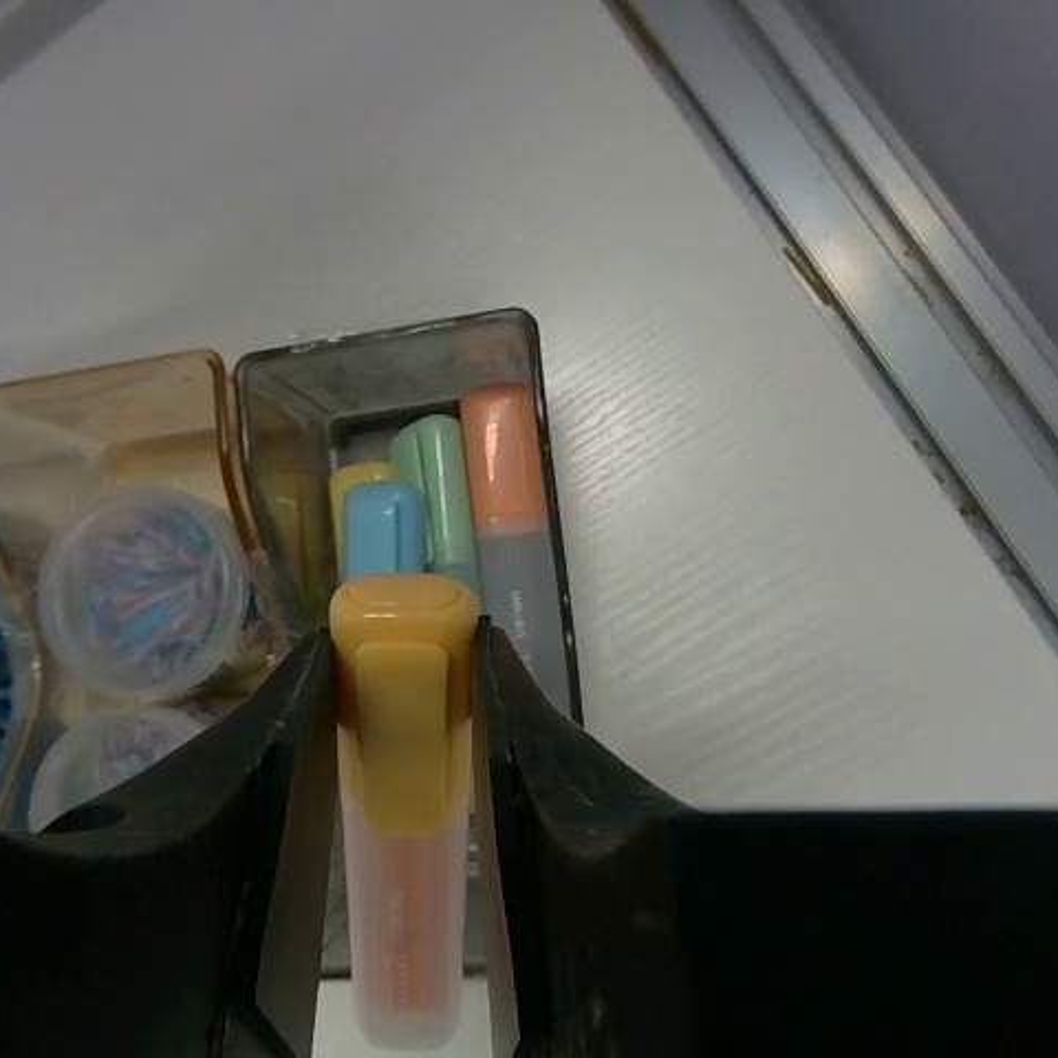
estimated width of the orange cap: 21 millimeters.
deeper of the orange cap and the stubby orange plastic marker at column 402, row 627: The orange cap.
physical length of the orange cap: 40 millimeters.
